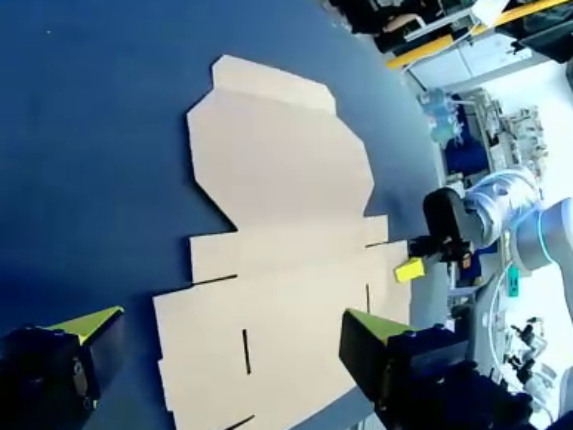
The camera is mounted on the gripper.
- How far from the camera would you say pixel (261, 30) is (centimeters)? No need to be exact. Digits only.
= 35
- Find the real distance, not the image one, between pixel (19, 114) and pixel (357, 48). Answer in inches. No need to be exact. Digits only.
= 23
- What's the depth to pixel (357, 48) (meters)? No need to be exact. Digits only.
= 0.56
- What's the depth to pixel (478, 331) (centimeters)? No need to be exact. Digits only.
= 116
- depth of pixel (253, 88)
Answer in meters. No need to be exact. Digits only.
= 0.31
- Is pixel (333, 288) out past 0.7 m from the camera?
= No
